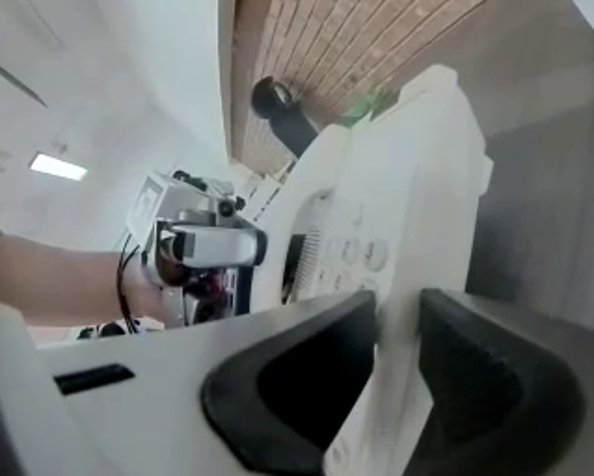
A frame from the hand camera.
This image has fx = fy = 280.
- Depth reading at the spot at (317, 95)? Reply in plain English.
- I'd say 125.8cm.
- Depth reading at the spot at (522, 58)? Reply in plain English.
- I'd say 17.6cm.
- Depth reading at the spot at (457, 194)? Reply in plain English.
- I'd say 11.1cm.
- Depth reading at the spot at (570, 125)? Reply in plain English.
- I'd say 10.7cm.
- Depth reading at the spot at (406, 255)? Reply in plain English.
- I'd say 11.3cm.
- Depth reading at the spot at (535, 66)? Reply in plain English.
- I'd say 15.5cm.
